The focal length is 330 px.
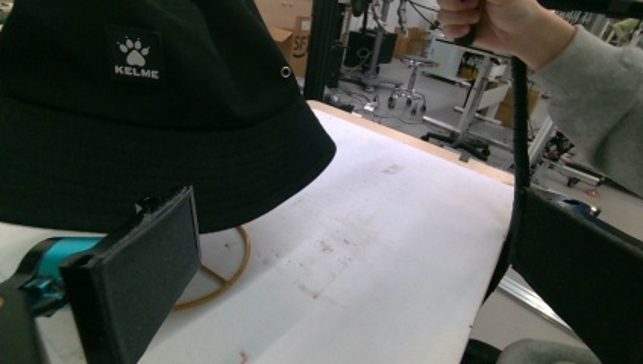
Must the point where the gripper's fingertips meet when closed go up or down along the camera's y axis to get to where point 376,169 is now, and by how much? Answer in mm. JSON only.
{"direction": "up", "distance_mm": 32}

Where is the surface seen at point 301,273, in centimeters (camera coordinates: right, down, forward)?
(-2.3, 10.1, 36.3)

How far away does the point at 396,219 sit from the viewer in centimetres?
48.8

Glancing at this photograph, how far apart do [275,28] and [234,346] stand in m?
3.227

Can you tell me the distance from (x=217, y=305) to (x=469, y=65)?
4116 mm

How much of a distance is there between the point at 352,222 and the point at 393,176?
182 mm

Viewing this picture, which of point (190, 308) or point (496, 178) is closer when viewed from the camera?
point (190, 308)

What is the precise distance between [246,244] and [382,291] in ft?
0.539

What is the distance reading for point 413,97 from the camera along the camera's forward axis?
11.081 ft

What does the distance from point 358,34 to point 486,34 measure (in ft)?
11.909

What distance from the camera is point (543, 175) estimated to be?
2.399m

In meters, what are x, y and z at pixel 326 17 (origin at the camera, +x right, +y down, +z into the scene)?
(0.026, -0.860, 1.712)

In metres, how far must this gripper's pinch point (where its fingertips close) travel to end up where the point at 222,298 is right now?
0.255

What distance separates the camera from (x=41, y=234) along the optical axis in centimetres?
35.7

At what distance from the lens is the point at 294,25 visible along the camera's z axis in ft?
10.097

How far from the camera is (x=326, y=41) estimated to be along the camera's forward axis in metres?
1.757

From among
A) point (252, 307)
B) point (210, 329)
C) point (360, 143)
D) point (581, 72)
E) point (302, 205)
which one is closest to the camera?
point (210, 329)

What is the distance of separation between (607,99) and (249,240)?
437 millimetres

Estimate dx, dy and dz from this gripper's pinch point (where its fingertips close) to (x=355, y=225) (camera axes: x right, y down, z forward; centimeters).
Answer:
(3.7, 5.2, 34.3)

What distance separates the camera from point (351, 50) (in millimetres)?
3777

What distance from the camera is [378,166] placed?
0.636 m

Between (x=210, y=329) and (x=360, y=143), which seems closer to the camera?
(x=210, y=329)

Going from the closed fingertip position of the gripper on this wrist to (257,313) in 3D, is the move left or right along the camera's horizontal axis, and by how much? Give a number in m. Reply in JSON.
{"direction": "left", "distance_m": 0.071}

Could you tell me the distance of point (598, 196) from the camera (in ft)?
7.427

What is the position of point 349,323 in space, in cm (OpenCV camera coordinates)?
(2.7, 13.6, 31.6)

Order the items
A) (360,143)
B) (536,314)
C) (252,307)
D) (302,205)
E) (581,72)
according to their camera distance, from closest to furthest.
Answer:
1. (252,307)
2. (581,72)
3. (302,205)
4. (360,143)
5. (536,314)

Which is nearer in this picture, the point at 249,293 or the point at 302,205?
the point at 249,293
